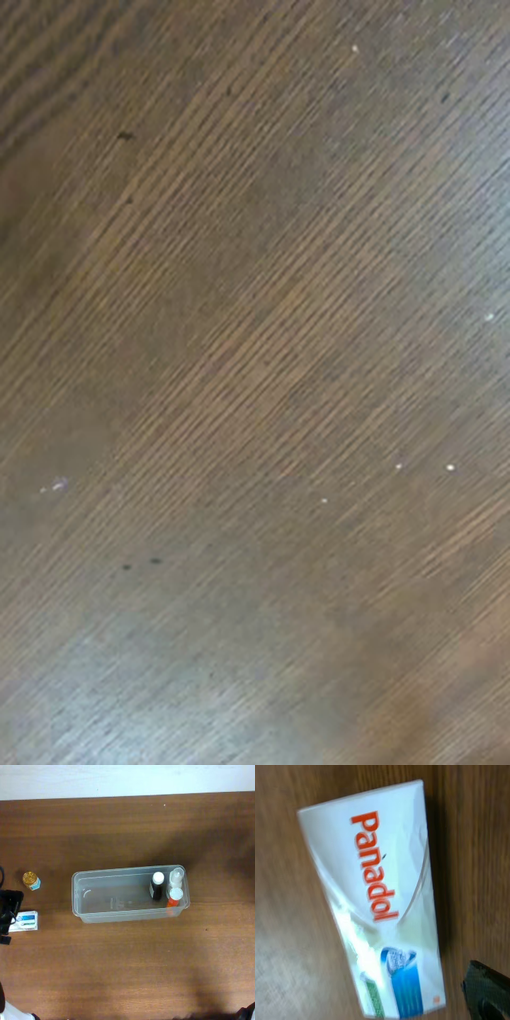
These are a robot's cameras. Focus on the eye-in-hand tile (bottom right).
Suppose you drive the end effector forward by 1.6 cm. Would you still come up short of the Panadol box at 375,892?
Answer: Yep
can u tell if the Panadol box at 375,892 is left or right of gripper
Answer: Right
